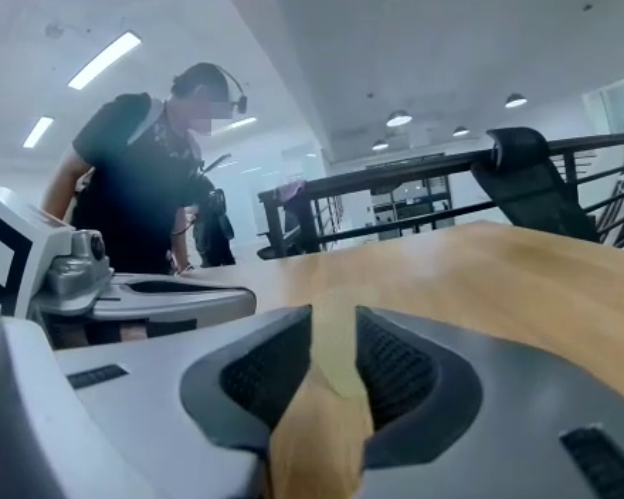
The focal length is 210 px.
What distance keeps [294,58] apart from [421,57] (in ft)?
9.901

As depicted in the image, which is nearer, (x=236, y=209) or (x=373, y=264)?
(x=373, y=264)

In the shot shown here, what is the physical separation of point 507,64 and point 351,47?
3516 mm

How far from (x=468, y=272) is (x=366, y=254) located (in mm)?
312

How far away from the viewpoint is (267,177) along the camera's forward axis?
210.03 inches

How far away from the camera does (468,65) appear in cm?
260.8

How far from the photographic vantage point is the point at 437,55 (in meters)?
2.480

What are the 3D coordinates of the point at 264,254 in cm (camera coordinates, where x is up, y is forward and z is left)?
(-6.1, 236.1, 52.1)

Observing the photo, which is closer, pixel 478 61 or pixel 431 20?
pixel 431 20

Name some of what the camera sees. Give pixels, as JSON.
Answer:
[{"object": "pale cup", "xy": [336, 365]}]

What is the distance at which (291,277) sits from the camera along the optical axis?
59.6 centimetres

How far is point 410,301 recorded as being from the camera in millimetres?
337

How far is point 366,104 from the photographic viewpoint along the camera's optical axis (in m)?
4.088

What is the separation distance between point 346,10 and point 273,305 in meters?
3.428

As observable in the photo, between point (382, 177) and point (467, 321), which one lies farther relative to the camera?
point (382, 177)

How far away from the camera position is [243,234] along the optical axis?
5.673 metres

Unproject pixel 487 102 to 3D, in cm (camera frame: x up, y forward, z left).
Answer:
(357.0, 355.2, -449.4)

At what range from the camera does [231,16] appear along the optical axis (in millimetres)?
1732
